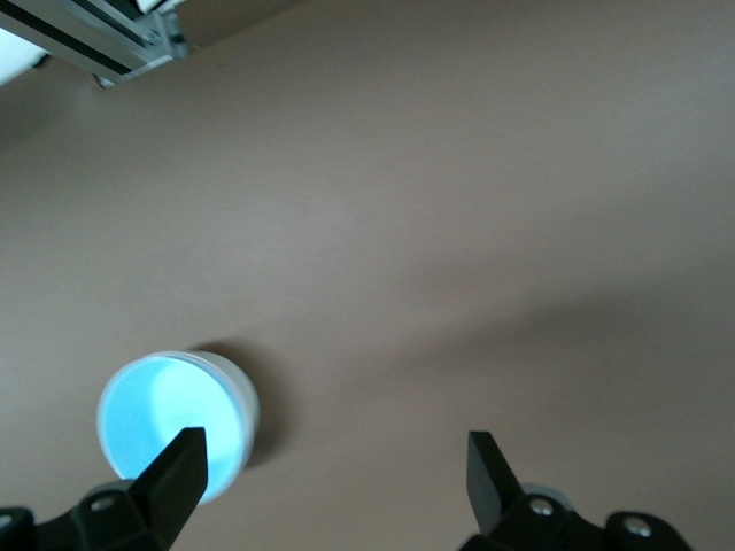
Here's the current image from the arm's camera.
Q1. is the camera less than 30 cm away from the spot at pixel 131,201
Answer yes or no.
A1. no

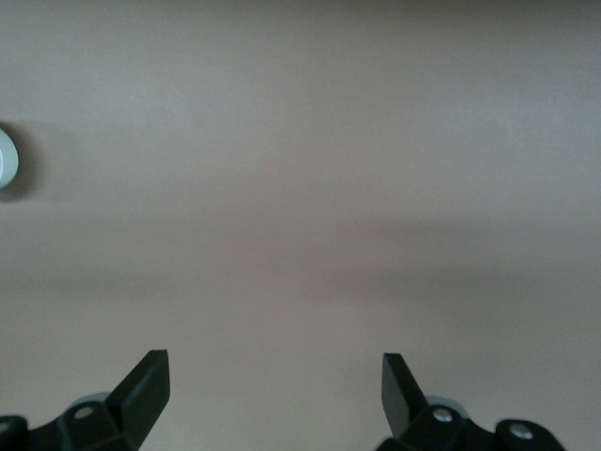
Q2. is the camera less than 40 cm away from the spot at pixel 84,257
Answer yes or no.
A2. no

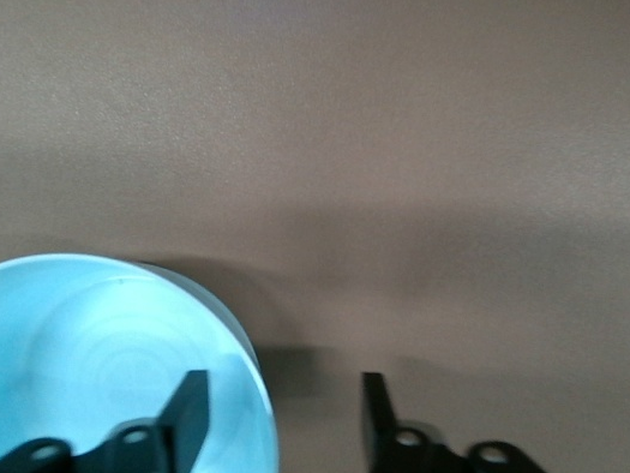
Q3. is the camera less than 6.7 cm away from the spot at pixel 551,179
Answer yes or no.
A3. no

